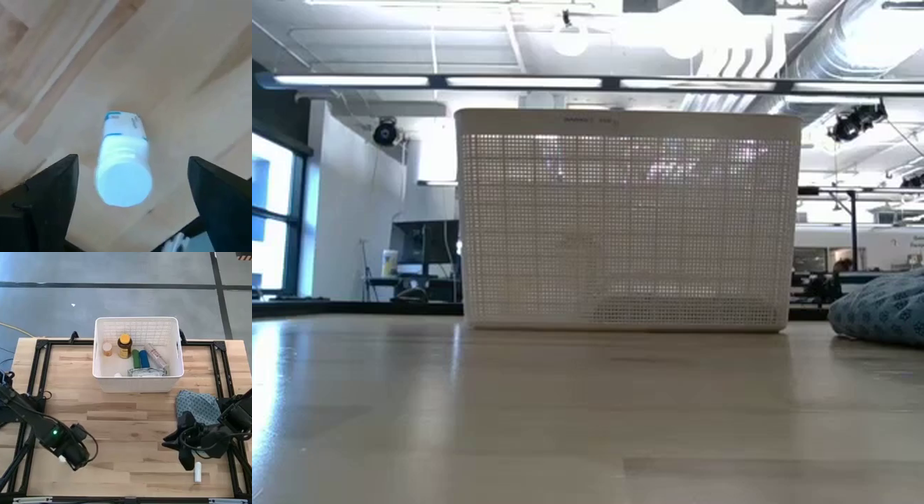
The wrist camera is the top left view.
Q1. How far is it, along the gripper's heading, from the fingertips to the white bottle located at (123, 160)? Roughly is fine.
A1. The white bottle located at (123, 160): 4cm.

